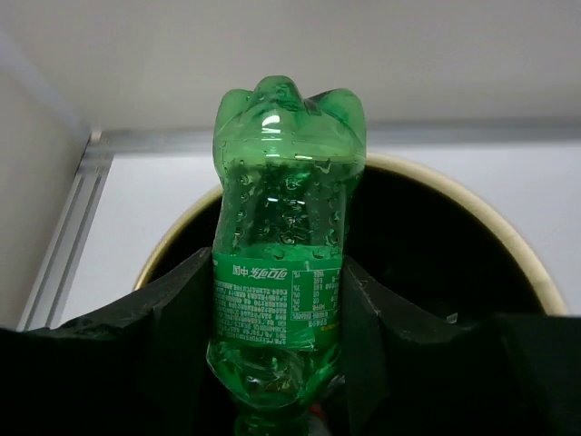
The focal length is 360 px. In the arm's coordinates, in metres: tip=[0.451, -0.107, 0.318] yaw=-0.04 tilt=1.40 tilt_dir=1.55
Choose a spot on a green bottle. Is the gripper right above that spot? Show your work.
Green bottle: pixel (280, 245)
Where the gripper would land: (276, 261)
Offset right in the picture ≈ 0.005 m
Offset up in the picture ≈ -0.006 m (as if seen from straight overhead; perspective puts the point's pixel above the landing spot)
Picture right, in the arm's axes = (cos(yaw), sin(yaw)) = (cos(-0.04), sin(-0.04)) = (0.999, -0.040)
Picture up, in the arm's axes = (-sin(yaw), cos(yaw)) = (0.040, 0.999)
Move = offset right × picture right + offset up × picture up = 0.005 × (0.999, -0.040) + (-0.006) × (0.040, 0.999) = (0.005, -0.006) m
Goal = tip + move = (0.451, -0.107) + (0.005, -0.006) = (0.456, -0.113) m
Distance to move = √(0.005² + (-0.006)²) = 0.008 m
Lined up (within 0.02 m)? 0.008 < 0.02, so yes
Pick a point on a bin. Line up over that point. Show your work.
Bin: pixel (472, 211)
Where the gripper would land: (276, 261)
Offset right in the picture ≈ 0.107 m
Offset up in the picture ≈ 0.047 m
Picture right, in the arm's axes = (cos(yaw), sin(yaw)) = (cos(-0.04), sin(-0.04)) = (0.999, -0.040)
Picture up, in the arm's axes = (-sin(yaw), cos(yaw)) = (0.040, 0.999)
Move = offset right × picture right + offset up × picture up = 0.107 × (0.999, -0.040) + 0.047 × (0.040, 0.999) = (0.109, 0.043) m
Goal = tip + move = (0.451, -0.107) + (0.109, 0.043) = (0.560, -0.064) m
Distance to move = √(0.109² + 0.043²) = 0.117 m
Already lined up (within 0.02 m)? 0.117 ≥ 0.02, so no
